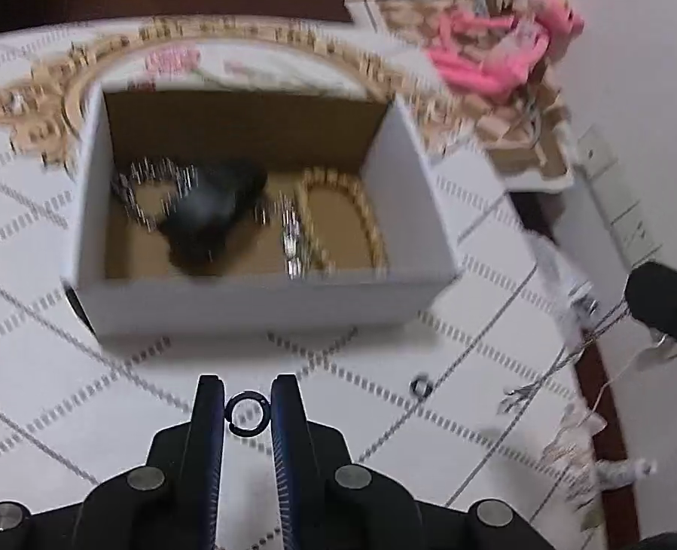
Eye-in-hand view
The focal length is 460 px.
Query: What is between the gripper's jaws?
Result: A small dark ring is between the gripper's jaws.
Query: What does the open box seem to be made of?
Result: Cardboard
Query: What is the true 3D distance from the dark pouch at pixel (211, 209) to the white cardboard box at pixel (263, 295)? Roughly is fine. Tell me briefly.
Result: About 5cm.
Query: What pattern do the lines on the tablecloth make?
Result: The crossing solid and dashed lines make a diamond pattern.
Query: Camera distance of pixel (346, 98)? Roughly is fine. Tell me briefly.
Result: 26cm from the camera.
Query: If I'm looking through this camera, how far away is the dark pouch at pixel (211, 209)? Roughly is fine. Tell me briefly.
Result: Looks like 22cm.
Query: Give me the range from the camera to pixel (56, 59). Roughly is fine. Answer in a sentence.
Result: That's 29cm.
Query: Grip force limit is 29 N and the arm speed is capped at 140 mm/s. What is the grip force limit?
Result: The grip force limit is 29 N.
